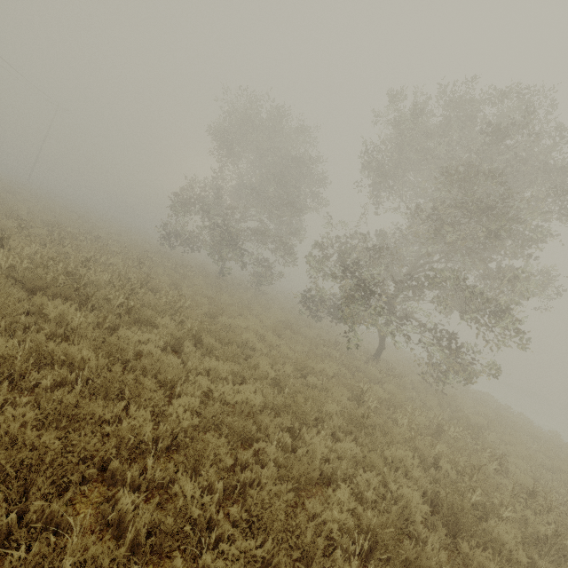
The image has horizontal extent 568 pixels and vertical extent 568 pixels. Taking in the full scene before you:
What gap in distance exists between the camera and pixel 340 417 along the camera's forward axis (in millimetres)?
6328

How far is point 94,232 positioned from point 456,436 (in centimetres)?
2189

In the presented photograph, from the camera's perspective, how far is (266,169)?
796 inches

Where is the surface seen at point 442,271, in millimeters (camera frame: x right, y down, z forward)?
(5835, -474, 10461)

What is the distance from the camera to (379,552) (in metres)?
3.28

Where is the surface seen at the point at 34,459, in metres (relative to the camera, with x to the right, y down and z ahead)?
(-2.22, 1.56, 2.53)

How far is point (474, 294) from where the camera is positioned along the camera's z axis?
30.8ft

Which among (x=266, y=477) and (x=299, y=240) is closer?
(x=266, y=477)

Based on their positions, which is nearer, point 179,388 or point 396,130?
point 179,388

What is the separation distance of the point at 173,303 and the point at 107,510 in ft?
22.6

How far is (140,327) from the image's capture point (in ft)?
24.7

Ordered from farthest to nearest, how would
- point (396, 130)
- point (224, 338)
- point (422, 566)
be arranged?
point (396, 130) > point (224, 338) > point (422, 566)

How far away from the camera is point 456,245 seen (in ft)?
38.8

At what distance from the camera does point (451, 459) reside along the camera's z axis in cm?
624

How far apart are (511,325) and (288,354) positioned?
7756mm

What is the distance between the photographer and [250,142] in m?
22.6

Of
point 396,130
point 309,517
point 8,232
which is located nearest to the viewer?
point 309,517

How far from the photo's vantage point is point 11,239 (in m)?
8.37

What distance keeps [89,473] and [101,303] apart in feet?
17.7

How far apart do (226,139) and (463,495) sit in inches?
874

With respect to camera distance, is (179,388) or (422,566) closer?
(422,566)

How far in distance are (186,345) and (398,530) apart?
5.35 m

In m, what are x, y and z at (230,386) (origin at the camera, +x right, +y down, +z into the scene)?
(-1.01, 1.92, 5.32)
